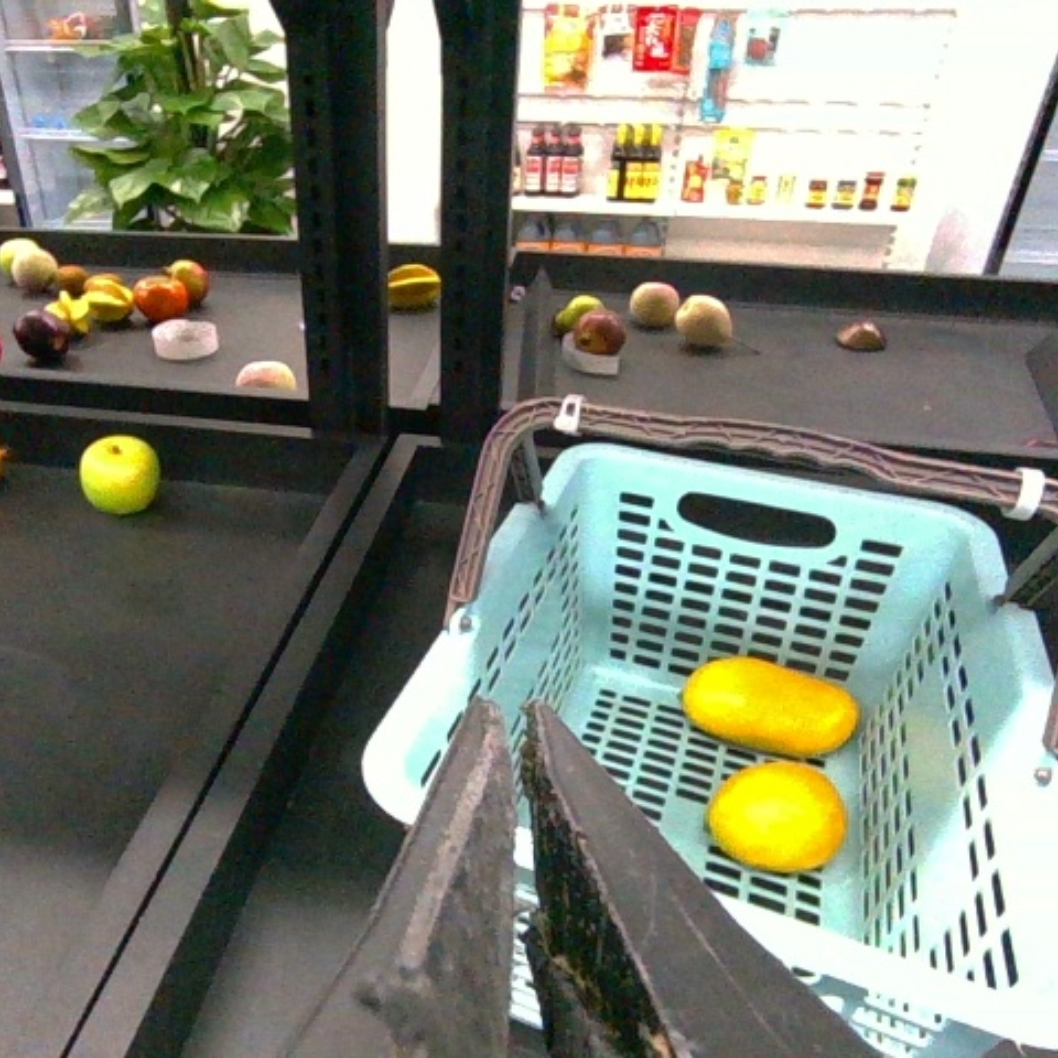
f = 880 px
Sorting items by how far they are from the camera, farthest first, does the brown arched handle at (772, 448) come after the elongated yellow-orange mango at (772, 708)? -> yes
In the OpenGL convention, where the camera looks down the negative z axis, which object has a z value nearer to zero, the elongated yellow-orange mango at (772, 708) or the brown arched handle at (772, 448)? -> the brown arched handle
